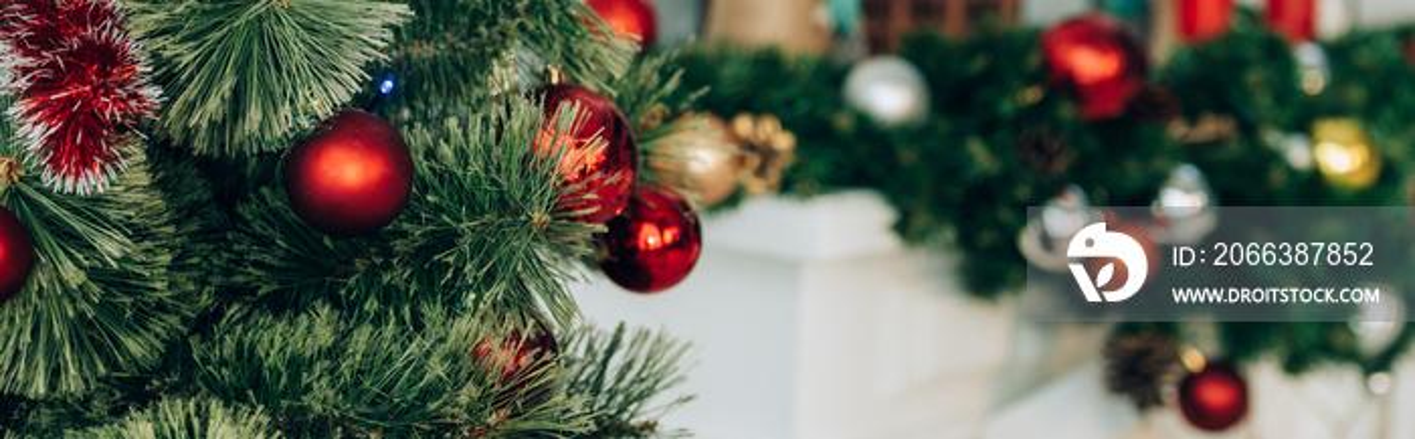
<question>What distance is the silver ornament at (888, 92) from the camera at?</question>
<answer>It's 1.315 m away.</answer>
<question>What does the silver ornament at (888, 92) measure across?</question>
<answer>Around 0.071 m across.</answer>
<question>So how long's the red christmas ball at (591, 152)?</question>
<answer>0.064 m end to end.</answer>
